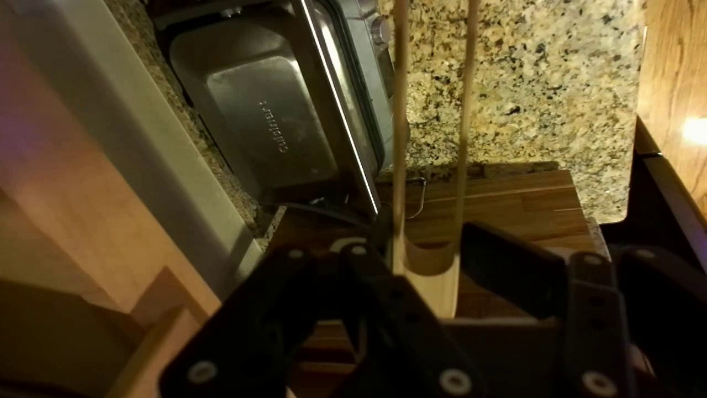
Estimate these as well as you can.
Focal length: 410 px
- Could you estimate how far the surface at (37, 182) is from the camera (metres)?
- Roughly 0.152 m.
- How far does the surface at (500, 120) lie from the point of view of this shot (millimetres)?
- Roughly 645 mm.
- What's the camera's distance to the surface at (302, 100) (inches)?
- Roughly 20.1 in.
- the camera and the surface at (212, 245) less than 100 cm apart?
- Yes.
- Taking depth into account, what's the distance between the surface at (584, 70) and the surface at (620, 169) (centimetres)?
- Roughly 19.5 cm.
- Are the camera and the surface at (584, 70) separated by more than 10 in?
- Yes.
